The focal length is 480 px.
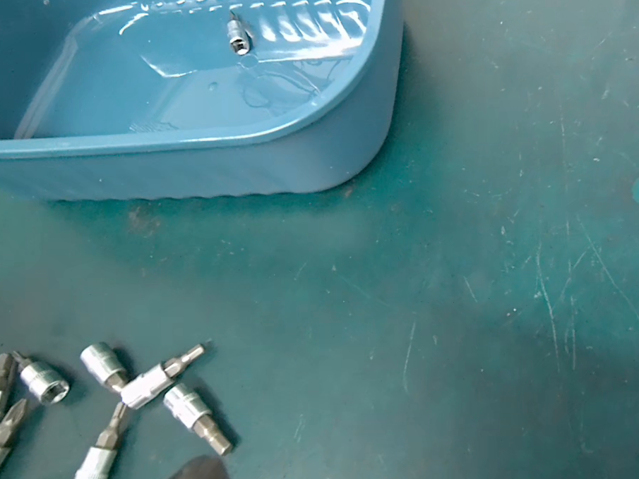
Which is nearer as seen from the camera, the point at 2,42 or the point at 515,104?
the point at 515,104

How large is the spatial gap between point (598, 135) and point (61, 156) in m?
0.243

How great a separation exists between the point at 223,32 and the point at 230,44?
0.071ft

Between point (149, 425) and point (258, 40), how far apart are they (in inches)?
8.27

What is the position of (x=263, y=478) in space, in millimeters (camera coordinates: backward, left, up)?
(-204, 19, -88)

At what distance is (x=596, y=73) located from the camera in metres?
0.224

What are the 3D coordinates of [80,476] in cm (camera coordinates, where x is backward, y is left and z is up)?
(-22.7, 9.1, -8.9)

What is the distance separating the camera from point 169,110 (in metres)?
0.310

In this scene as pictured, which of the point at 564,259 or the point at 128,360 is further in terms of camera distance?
the point at 128,360

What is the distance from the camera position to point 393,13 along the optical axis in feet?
0.719

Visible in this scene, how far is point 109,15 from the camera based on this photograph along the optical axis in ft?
1.174

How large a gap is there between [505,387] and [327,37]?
0.216 metres

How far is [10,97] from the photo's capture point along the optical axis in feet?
1.087

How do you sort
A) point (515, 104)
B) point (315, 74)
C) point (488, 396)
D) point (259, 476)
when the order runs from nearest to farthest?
point (488, 396) → point (259, 476) → point (515, 104) → point (315, 74)

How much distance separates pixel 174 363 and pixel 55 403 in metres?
0.059

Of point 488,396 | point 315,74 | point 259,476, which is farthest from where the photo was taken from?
point 315,74

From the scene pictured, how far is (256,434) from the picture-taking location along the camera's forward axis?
8.38 inches

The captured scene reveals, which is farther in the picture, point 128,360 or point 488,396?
point 128,360

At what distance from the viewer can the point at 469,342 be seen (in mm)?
195

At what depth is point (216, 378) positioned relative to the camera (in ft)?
0.755

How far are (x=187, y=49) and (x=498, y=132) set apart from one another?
20.8 cm

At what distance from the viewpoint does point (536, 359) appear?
0.182 meters

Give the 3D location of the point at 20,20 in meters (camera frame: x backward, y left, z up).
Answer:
(-0.331, 0.169, 0.122)
